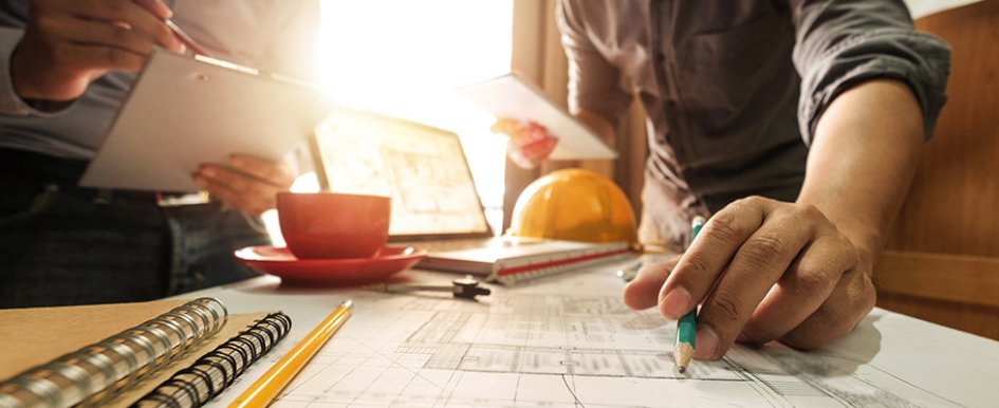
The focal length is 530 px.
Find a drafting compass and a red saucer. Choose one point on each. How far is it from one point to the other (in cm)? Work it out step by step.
Drafting compass: at (455, 288), depth: about 46.0 cm
Red saucer: at (330, 266), depth: about 45.4 cm
Gap across the image: about 10.9 cm
Depth gap = 46.0 - 45.4 = 0.6 cm
Total distance = sqrt(gap across the image^2 + depth gap^2) = sqrt(10.9^2 + 0.6^2) = 10.9 cm
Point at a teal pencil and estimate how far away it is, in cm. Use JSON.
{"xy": [688, 319], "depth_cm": 31.9}
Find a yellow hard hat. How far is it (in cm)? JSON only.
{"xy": [574, 209], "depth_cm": 85.8}
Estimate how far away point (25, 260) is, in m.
0.53
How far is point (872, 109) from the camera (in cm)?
48.1
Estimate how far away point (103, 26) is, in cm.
46.9
